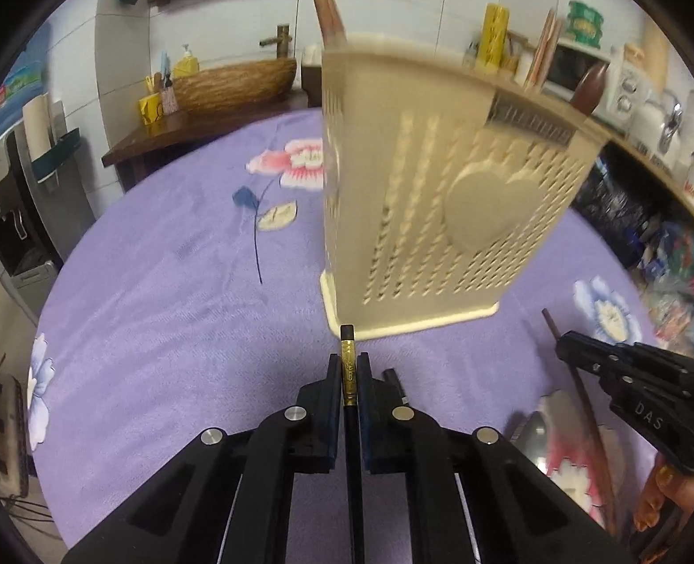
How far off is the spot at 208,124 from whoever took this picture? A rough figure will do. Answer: 21 inches.
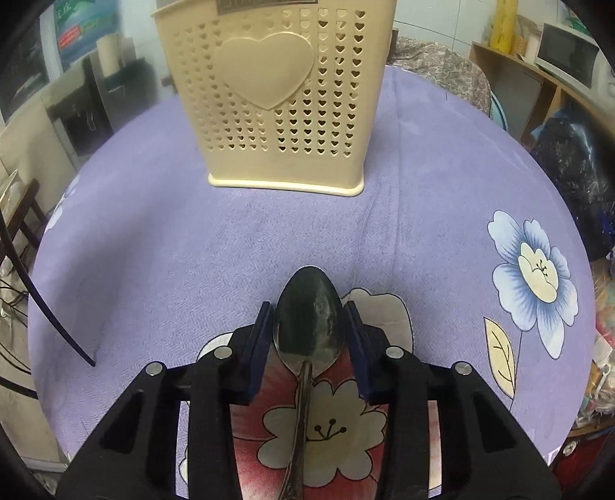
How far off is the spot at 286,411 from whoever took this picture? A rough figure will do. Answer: 4 inches.
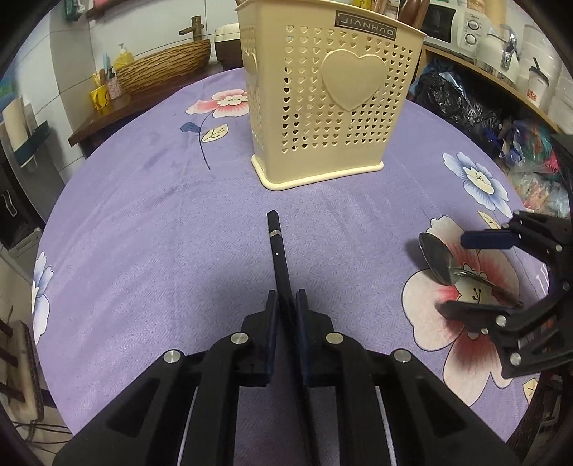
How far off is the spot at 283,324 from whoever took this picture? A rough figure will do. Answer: 5 inches.
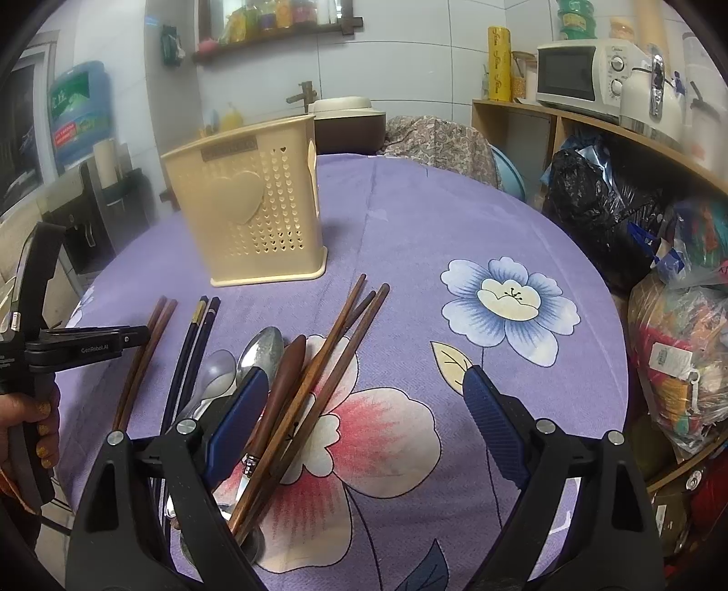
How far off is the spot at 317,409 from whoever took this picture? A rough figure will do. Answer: 6 inches.
